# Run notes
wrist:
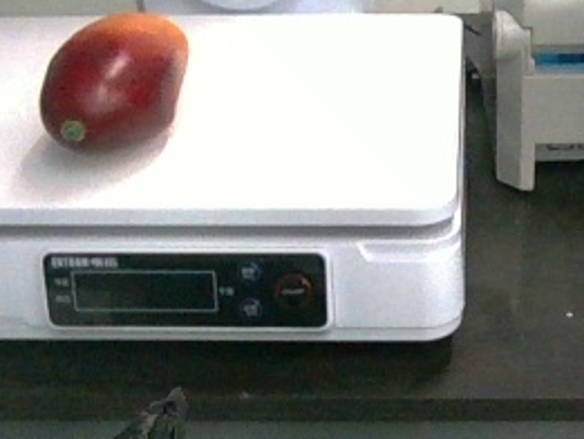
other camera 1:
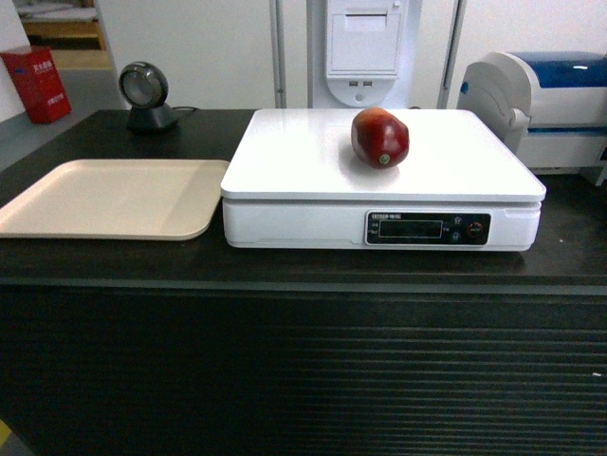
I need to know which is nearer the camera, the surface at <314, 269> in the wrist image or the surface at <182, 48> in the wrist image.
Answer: the surface at <314, 269> in the wrist image
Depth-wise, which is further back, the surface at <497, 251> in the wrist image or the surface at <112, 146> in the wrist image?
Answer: the surface at <497, 251> in the wrist image
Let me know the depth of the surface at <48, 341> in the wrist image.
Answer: 482 millimetres
